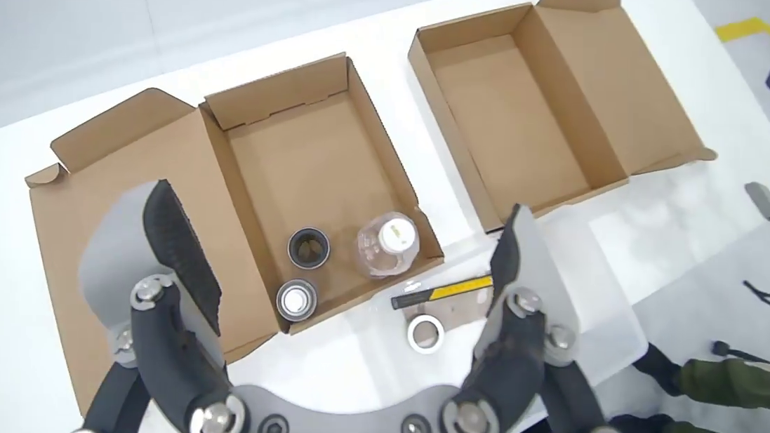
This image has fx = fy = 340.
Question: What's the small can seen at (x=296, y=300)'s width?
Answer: 43 mm

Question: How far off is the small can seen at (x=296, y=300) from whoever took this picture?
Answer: 356 mm

